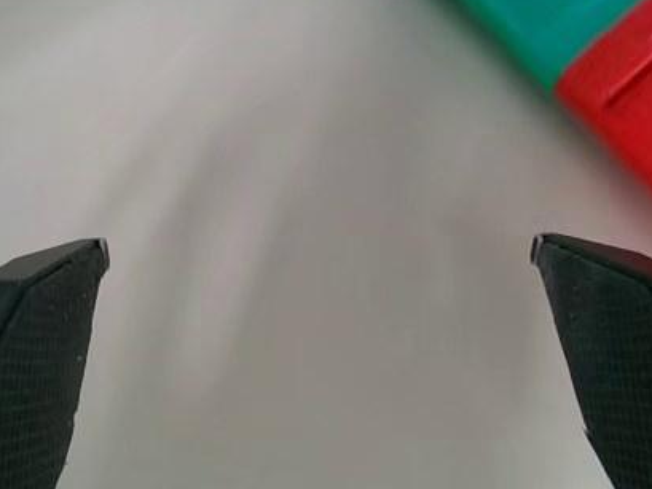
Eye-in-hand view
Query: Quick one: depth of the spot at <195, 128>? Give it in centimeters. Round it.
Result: 21
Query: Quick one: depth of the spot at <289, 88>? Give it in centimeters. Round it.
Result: 22
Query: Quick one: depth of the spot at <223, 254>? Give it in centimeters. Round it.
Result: 19
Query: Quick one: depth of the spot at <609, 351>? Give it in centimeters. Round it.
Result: 8
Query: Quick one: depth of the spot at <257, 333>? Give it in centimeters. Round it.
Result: 17
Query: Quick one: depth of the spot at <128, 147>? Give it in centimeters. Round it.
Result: 20
